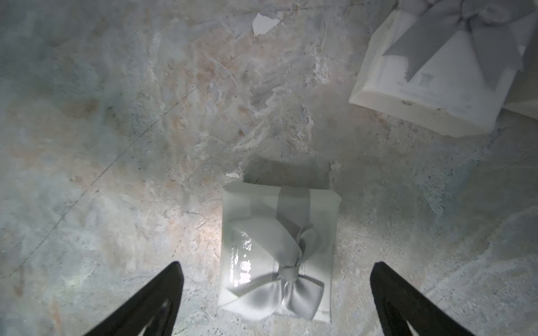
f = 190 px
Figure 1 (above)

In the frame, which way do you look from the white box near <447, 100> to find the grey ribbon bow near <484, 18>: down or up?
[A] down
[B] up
[B]
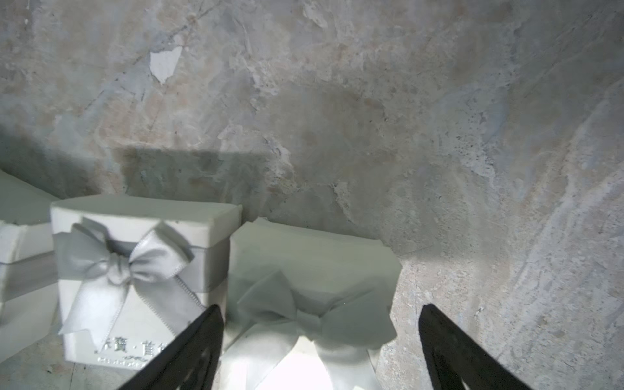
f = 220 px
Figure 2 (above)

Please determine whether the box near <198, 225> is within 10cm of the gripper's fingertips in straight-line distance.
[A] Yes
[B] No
[A]
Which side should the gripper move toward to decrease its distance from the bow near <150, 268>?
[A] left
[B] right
[A]
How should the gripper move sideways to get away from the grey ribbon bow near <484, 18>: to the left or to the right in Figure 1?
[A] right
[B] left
[B]
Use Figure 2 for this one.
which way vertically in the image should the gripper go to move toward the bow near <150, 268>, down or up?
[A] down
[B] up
[B]
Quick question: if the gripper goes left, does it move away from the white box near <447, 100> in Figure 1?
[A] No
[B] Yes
[B]
